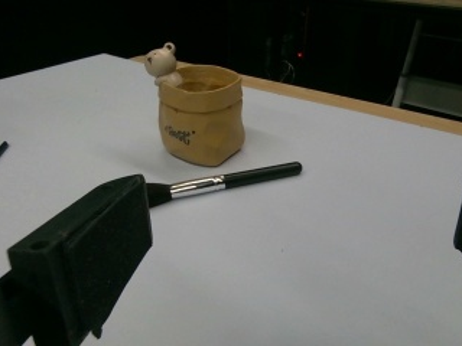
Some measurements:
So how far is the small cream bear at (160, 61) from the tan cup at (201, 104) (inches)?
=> 2.0 in.
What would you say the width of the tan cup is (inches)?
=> 3.0 in.
